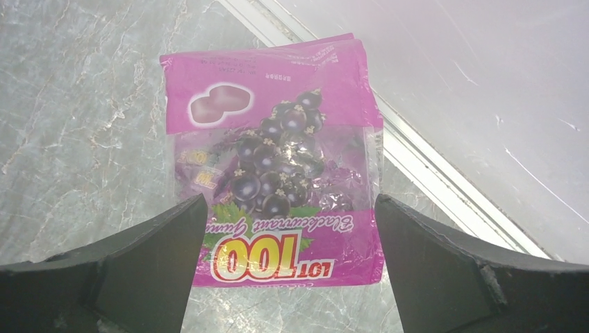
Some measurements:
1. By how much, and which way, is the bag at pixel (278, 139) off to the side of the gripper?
left: 0.7 centimetres
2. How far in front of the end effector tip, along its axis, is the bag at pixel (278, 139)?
4.0 centimetres
